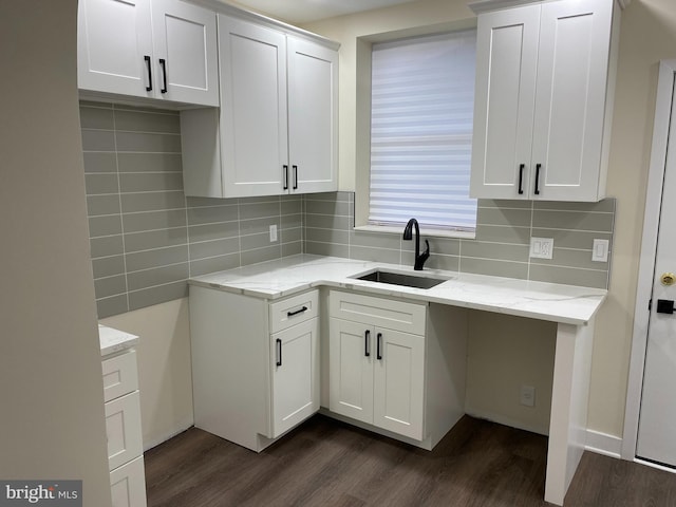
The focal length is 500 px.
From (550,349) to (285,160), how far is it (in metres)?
1.87

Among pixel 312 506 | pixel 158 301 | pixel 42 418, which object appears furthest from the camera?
pixel 158 301

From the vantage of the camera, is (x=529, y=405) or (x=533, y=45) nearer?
(x=533, y=45)

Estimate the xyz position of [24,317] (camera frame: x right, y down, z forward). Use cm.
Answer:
(-45, 9, 73)

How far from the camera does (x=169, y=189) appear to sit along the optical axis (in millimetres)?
2725

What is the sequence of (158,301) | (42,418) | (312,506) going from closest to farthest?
(42,418) → (312,506) → (158,301)

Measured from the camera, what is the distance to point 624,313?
8.52 feet

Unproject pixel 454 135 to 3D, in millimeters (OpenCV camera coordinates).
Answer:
(725, -732, 3123)

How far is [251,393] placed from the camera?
8.89 feet

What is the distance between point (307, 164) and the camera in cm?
315

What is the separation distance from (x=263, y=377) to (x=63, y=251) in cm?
199

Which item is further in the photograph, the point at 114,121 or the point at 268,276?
the point at 268,276

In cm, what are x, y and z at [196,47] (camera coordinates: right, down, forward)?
(-68, -99, 241)

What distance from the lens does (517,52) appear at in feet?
7.85

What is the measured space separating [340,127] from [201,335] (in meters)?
1.62

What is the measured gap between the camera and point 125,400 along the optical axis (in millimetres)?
1934

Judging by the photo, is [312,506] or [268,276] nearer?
[312,506]

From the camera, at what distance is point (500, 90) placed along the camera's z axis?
8.08 ft

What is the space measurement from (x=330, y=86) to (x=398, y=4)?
630mm

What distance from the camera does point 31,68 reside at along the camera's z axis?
707 mm

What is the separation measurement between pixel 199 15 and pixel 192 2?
0.06 metres

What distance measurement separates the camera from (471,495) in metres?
2.40

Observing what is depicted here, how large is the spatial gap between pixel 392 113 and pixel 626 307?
182 centimetres
